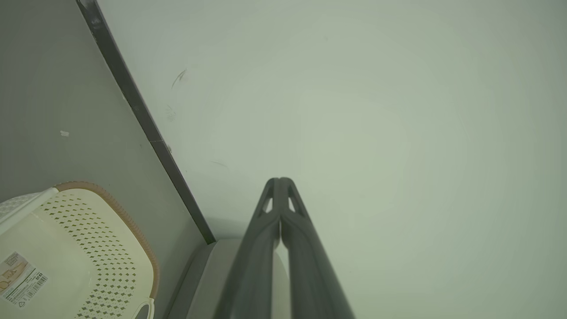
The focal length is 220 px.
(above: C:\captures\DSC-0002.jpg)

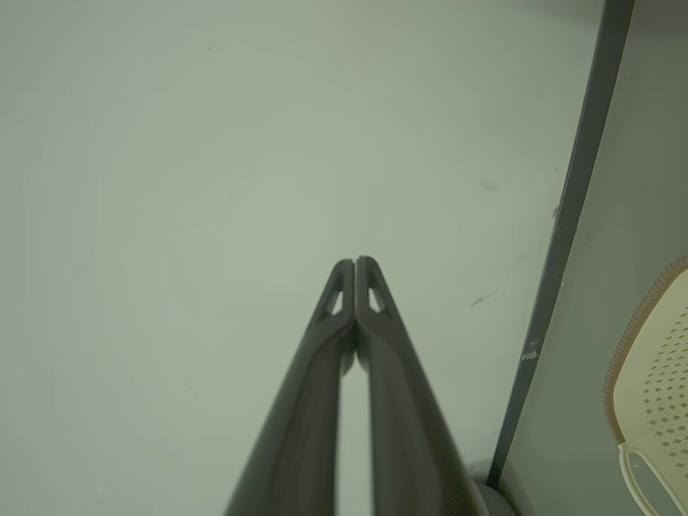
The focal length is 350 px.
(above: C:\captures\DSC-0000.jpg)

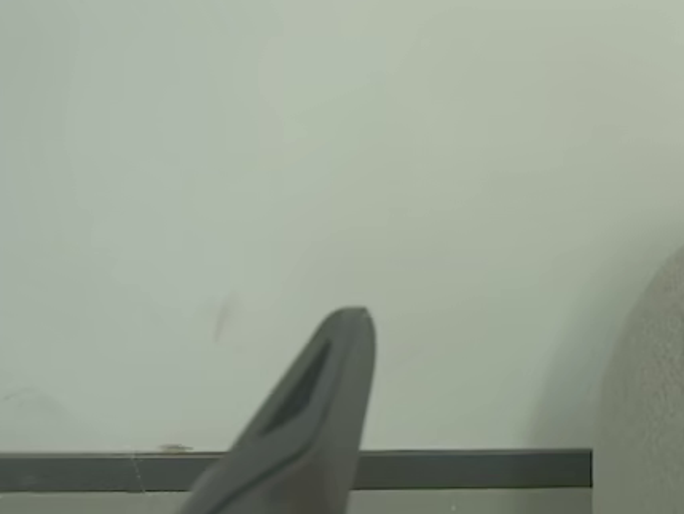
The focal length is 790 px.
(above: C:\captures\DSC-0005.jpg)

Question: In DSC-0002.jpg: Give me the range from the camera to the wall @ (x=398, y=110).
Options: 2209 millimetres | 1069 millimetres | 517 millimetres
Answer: 517 millimetres

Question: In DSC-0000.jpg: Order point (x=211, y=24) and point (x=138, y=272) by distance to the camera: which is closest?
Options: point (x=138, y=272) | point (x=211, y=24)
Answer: point (x=211, y=24)

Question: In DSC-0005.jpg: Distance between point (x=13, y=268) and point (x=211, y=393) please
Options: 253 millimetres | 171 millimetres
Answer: 171 millimetres

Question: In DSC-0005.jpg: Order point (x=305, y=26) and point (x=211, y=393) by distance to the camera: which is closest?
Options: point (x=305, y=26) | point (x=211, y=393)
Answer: point (x=305, y=26)

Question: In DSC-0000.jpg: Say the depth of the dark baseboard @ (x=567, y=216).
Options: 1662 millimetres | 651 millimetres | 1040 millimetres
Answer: 651 millimetres

